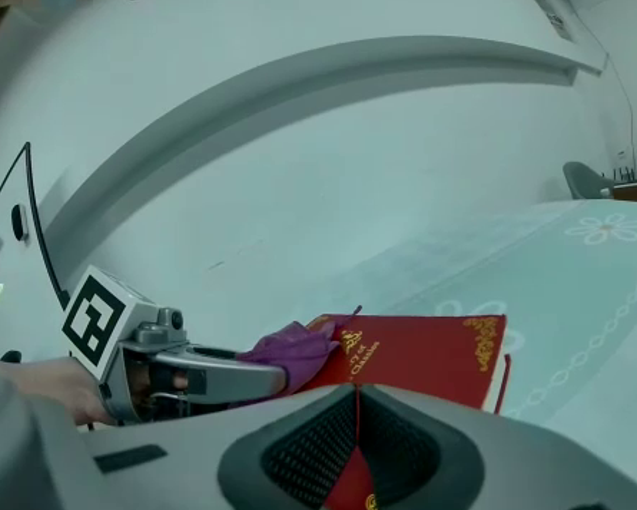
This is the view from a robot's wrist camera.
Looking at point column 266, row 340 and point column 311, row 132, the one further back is point column 311, row 132.
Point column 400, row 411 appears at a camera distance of 2.7 inches.
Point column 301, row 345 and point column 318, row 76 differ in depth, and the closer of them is point column 301, row 345.
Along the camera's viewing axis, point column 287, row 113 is 28.9 inches out.
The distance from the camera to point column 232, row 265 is 30.7 inches.
